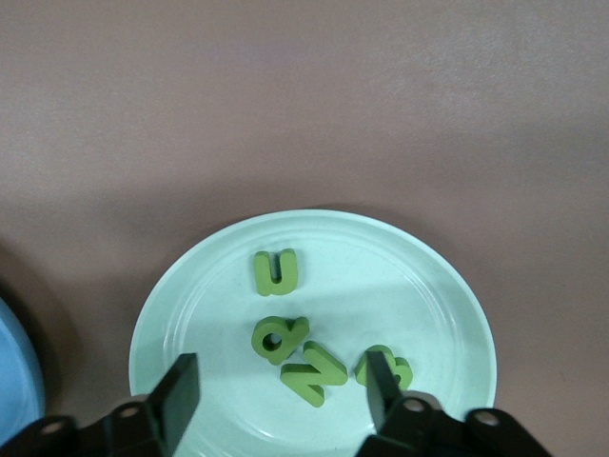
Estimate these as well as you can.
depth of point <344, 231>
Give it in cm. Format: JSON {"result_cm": 19.4}
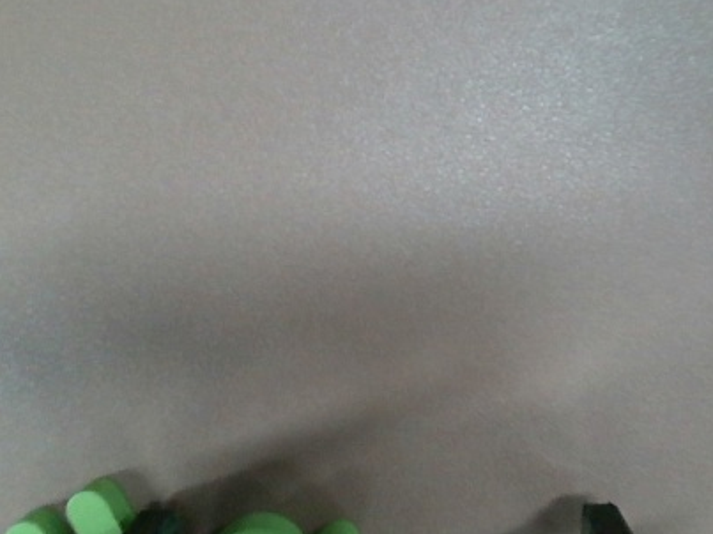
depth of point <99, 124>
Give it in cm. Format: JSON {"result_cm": 14.8}
